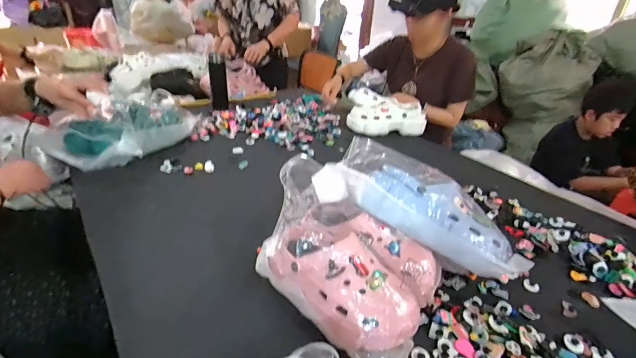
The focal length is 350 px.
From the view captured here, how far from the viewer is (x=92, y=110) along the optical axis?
958mm

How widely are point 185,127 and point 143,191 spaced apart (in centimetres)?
27.2

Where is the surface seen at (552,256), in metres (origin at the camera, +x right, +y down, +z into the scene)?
(0.454, 0.150, 0.675)

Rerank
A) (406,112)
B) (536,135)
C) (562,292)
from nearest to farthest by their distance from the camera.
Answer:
(562,292) → (406,112) → (536,135)

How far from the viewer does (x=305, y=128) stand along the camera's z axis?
3.919 ft

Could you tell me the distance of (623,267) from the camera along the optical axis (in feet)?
2.12

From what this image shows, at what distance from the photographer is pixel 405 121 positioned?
119.3 centimetres

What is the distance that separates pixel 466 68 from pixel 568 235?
76.2 centimetres

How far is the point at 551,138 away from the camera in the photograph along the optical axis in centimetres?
188.2

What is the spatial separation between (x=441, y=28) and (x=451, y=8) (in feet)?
0.24

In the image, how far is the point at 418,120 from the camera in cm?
119.5

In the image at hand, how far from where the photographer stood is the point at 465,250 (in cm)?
53.5

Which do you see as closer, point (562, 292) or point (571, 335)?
point (571, 335)

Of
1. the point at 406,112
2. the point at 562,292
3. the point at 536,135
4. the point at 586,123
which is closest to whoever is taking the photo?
the point at 562,292

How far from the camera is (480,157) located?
1453 mm

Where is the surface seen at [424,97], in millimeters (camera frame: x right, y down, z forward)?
(427, -325, 1392)

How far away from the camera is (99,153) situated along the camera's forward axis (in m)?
0.90

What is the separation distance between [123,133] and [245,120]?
395 mm

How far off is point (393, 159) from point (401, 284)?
0.741ft

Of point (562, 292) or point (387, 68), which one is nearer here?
point (562, 292)

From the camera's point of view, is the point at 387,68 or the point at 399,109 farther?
the point at 387,68

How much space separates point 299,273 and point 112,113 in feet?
2.44

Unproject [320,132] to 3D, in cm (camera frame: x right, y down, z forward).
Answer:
(0.9, -15.6, 117.7)
